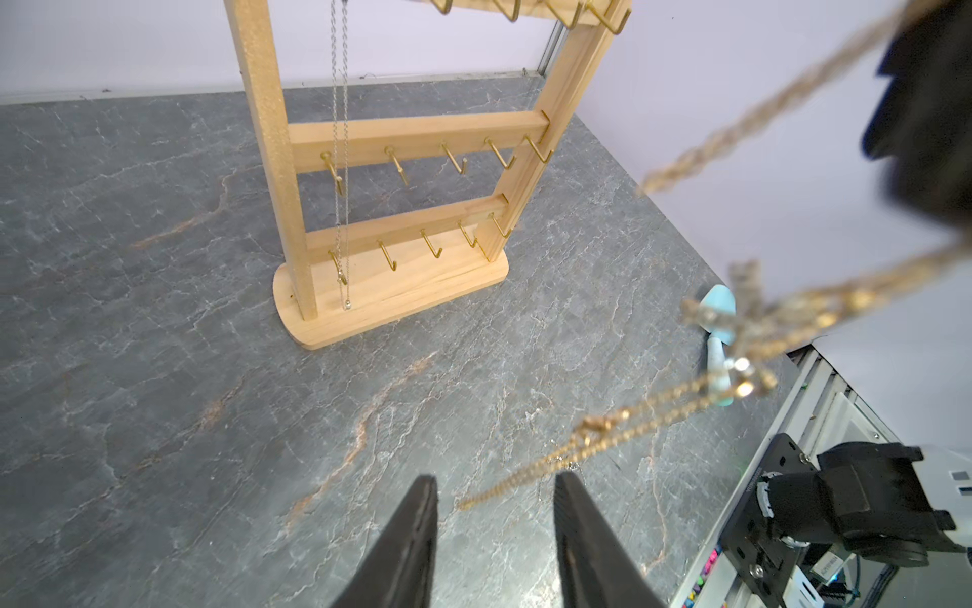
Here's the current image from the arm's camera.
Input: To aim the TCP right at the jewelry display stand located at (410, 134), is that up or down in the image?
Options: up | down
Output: up
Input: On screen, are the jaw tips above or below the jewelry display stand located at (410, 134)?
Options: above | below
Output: below
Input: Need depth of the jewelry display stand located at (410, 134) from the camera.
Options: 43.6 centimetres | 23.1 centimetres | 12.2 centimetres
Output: 23.1 centimetres
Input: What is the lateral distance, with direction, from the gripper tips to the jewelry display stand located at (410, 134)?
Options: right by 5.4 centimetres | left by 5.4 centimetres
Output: left by 5.4 centimetres
